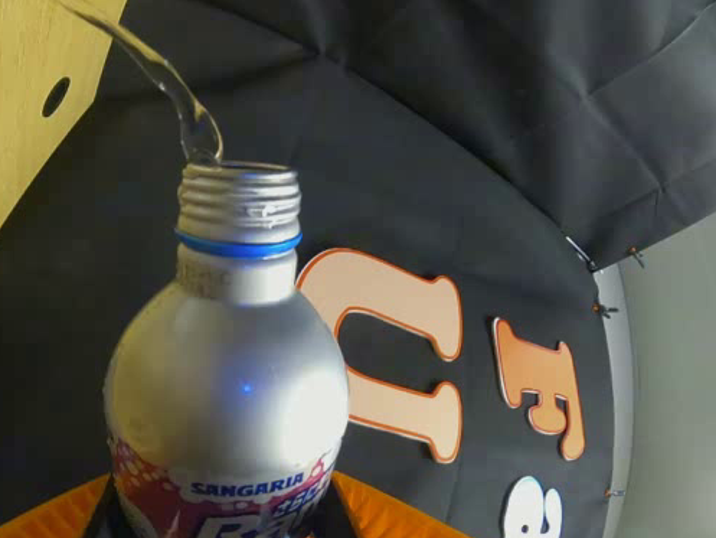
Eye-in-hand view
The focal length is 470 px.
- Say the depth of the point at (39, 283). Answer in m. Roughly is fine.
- Seen from the camera, the point at (39, 283) lies at a depth of 0.37 m.
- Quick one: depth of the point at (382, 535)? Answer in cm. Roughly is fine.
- Measured from the camera, the point at (382, 535) is 10 cm away.
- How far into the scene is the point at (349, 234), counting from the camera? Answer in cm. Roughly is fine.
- The point at (349, 234) has a depth from the camera of 65 cm.
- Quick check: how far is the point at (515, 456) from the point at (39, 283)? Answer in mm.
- The direct distance between the point at (515, 456) and the point at (39, 283) works out to 710 mm.
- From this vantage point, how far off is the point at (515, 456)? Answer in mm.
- Along the camera's viewing axis, the point at (515, 456) is 654 mm out.
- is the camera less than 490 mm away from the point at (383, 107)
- No
